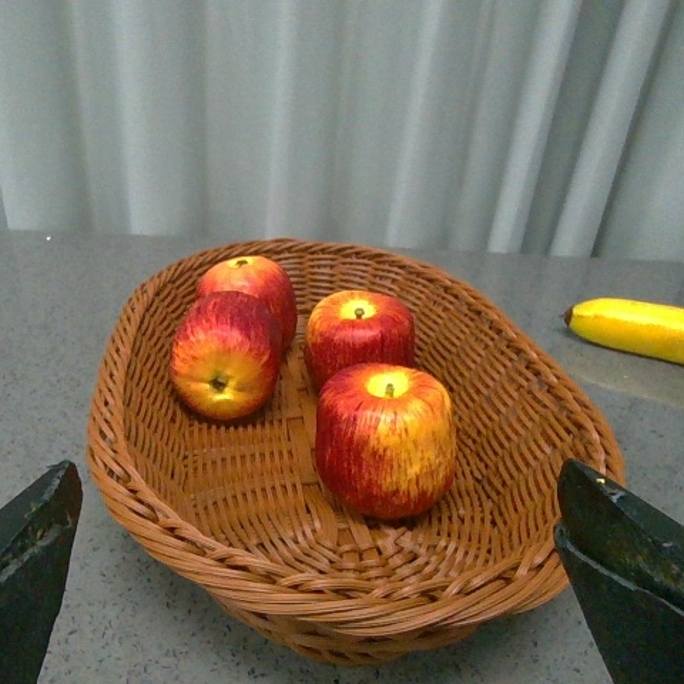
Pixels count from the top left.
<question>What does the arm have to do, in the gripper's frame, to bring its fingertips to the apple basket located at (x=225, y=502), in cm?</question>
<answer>2.5 centimeters left, 13.8 centimeters down, 13.1 centimeters forward.</answer>
